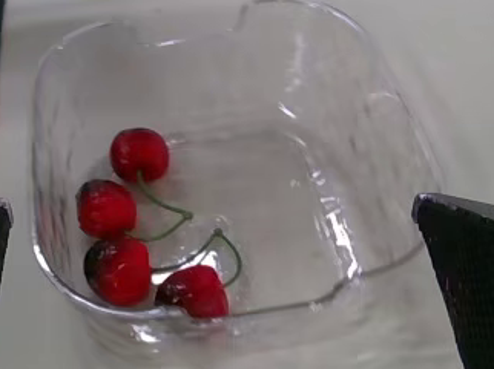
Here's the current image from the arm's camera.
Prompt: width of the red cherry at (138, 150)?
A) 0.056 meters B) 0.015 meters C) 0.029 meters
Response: C) 0.029 meters

